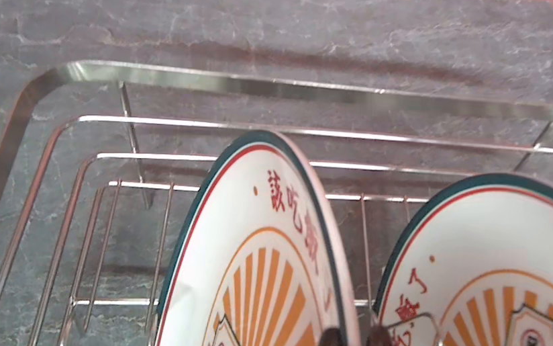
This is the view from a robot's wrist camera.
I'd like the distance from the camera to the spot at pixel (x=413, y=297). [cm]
about 24.5 centimetres

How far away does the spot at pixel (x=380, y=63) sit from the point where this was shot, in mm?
about 376 millimetres

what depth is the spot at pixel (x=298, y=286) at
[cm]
about 13.9 centimetres

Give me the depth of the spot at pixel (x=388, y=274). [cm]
about 25.8 centimetres

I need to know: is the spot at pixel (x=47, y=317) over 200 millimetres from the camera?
yes

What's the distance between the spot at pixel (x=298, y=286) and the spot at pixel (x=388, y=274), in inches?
about 5.3 inches

